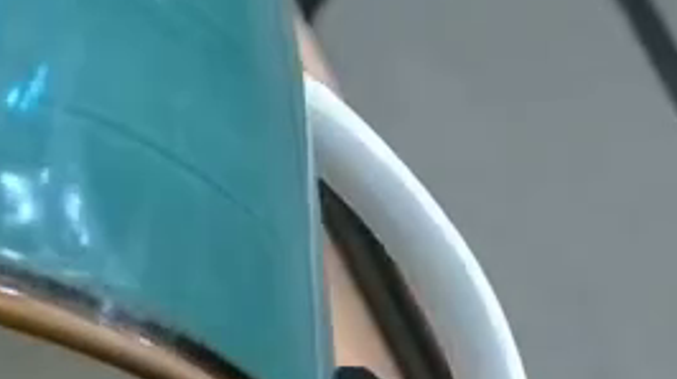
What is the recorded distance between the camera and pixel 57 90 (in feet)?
0.272

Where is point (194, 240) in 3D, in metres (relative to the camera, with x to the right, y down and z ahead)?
(-0.015, 0.005, 0.083)

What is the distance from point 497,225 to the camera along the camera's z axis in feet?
4.581

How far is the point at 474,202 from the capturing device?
4.581 ft

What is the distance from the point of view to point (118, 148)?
83 millimetres

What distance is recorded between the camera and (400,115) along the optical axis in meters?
1.397

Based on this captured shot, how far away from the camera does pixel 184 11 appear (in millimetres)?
102

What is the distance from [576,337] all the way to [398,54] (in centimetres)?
54.7

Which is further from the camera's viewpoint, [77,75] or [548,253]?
[548,253]

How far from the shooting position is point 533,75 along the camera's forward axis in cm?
150.4

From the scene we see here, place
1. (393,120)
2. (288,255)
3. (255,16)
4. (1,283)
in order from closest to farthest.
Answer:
(1,283)
(288,255)
(255,16)
(393,120)

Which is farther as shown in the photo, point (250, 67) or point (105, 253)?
point (250, 67)

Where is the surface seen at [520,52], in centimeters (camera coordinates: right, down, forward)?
(30.7, -23.4, 150.8)

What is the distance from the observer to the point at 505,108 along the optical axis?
146.6cm

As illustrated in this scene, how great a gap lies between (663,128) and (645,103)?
55 mm

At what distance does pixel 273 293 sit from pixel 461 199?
4.318 feet

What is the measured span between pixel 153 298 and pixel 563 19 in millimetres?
1567

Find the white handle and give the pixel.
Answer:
(449, 293)
